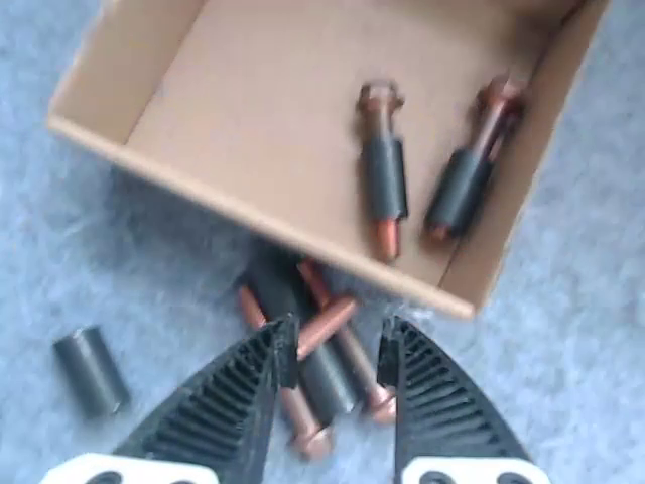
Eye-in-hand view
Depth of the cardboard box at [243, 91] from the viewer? About 20.1 cm.
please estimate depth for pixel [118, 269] The camera is 19.1 cm from pixel [118, 269].
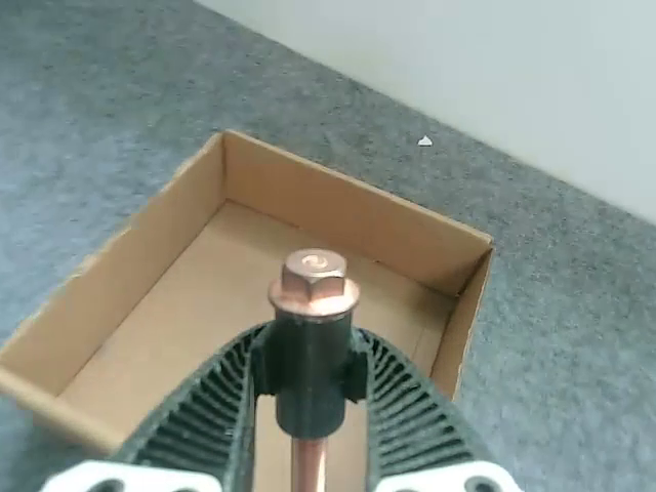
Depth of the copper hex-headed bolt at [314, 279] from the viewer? About 10.1 cm.
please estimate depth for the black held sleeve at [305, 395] The camera is 11.1 cm from the black held sleeve at [305, 395].
